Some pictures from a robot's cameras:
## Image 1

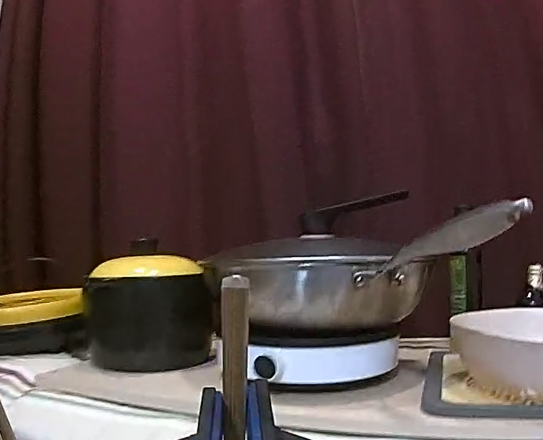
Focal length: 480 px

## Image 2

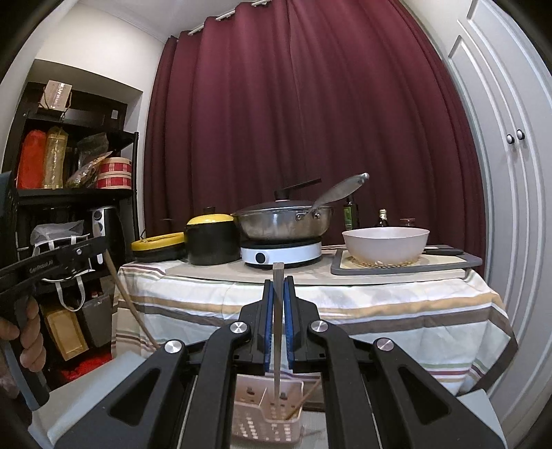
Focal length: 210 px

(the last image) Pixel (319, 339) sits 7.5 cm from the camera.
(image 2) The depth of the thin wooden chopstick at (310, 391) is 24.2 cm.
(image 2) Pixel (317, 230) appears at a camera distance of 56.5 cm.
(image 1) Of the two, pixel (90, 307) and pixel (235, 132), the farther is pixel (235, 132).
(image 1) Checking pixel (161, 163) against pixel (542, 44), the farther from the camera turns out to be pixel (161, 163).
